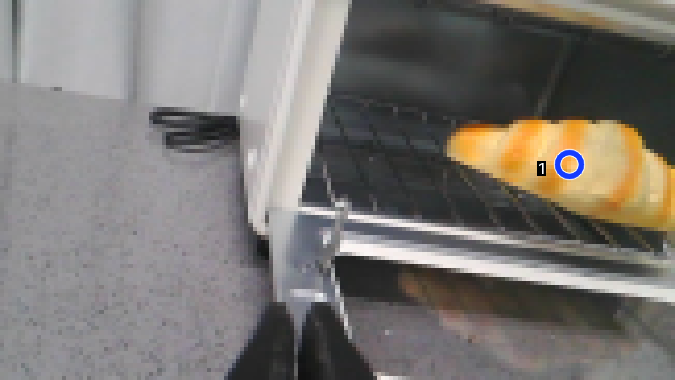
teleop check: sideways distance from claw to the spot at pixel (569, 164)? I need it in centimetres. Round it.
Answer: right: 15
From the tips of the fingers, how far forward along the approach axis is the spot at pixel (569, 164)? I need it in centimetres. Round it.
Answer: 21
